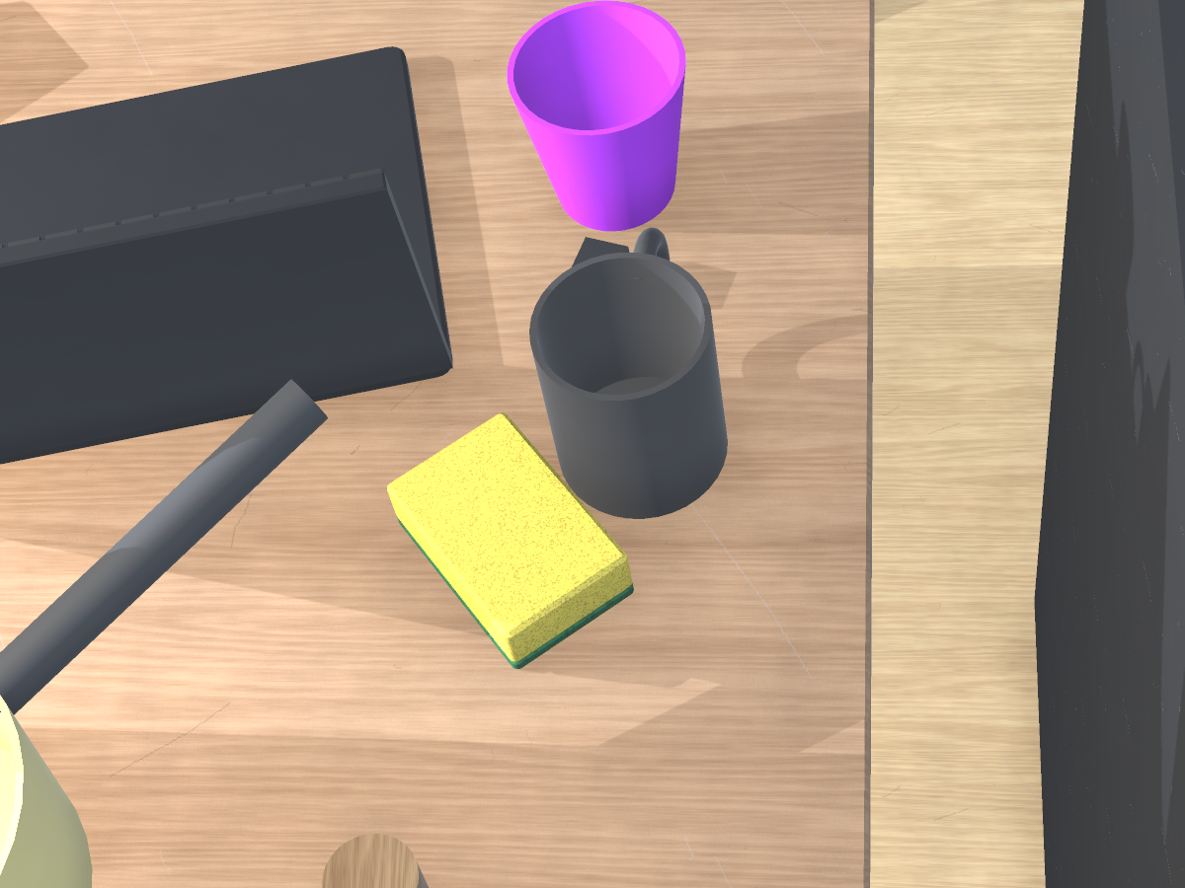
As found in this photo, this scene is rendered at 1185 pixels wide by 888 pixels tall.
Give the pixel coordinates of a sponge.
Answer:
(511, 540)

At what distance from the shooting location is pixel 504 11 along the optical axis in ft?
3.897

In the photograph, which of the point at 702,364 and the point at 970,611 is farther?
the point at 970,611

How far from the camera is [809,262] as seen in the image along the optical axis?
1075 mm

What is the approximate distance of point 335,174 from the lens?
3.689 feet

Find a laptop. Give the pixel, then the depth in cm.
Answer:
[219, 269], 91.9 cm

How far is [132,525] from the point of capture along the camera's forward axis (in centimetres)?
103.9

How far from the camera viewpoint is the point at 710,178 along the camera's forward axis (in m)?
1.110

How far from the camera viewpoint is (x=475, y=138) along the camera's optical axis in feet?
3.747

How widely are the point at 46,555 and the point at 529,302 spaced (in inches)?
9.89

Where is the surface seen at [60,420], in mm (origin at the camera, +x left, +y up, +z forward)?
(240, 10, 1031)

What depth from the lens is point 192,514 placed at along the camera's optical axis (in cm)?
90.4

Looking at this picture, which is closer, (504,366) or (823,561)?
(823,561)

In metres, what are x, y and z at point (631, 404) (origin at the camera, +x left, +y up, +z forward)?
(-0.016, 0.016, 0.934)

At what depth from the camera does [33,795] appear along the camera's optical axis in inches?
34.49

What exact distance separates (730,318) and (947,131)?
1256 mm

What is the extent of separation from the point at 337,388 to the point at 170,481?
0.088 m

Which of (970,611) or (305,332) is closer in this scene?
(305,332)

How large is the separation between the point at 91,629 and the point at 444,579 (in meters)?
0.166
